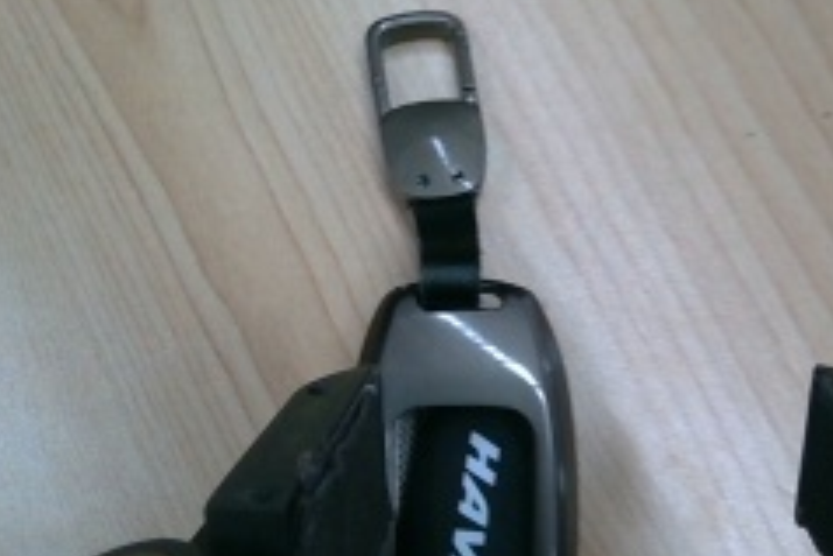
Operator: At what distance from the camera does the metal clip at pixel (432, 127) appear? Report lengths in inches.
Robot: 6.0
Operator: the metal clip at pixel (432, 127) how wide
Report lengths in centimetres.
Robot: 2.0
